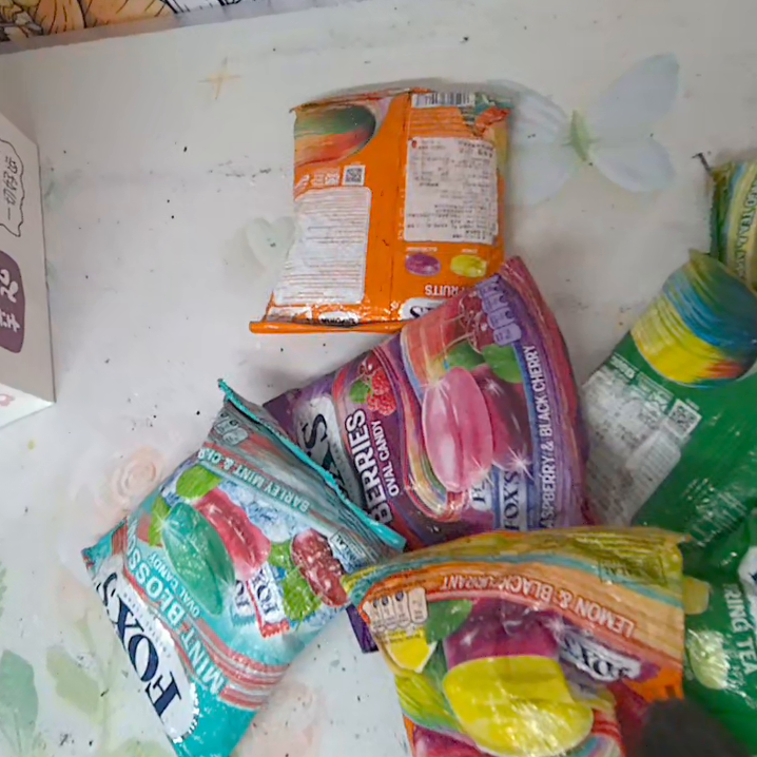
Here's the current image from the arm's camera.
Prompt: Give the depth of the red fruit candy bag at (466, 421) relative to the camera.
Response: Close to 31.0 centimetres.

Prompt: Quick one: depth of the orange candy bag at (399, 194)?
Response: Around 37.9 centimetres.

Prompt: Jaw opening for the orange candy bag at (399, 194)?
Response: About 11.0 centimetres, judging by the image.

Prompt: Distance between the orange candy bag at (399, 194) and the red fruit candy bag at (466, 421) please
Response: Estimated: 12.8 centimetres.

